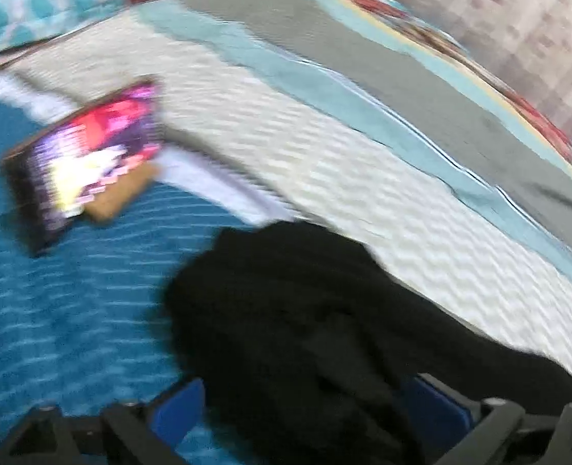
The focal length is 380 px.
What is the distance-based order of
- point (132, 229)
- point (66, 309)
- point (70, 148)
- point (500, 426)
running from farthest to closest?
1. point (132, 229)
2. point (70, 148)
3. point (66, 309)
4. point (500, 426)

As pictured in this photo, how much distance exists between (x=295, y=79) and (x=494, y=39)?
104.2 cm

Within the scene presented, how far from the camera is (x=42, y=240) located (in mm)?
226

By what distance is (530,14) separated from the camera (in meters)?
1.019

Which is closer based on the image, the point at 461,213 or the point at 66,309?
the point at 66,309

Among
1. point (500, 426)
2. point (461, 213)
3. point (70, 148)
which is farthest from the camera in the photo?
point (461, 213)

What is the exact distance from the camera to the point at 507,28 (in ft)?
3.595

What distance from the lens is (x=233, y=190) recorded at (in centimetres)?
34.0

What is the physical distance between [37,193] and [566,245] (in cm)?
80.7

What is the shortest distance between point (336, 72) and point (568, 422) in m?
0.647

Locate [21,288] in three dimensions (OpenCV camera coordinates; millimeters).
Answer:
(-162, 27, 191)

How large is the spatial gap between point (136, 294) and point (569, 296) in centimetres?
64.0

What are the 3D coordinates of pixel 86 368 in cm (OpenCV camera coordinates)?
(-10.4, 6.5, 16.8)

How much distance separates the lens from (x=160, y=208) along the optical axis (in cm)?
29.4

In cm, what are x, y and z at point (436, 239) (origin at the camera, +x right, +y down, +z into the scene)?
(18.3, 0.5, 44.3)

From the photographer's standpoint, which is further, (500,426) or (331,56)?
(331,56)

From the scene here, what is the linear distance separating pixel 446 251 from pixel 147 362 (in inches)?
14.34

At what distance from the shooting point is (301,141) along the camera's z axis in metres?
0.467

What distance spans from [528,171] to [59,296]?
2.641 feet

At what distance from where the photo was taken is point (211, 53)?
57.4 cm

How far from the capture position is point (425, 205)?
491mm

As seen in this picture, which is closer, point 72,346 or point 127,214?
point 72,346

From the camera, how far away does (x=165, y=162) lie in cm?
34.2
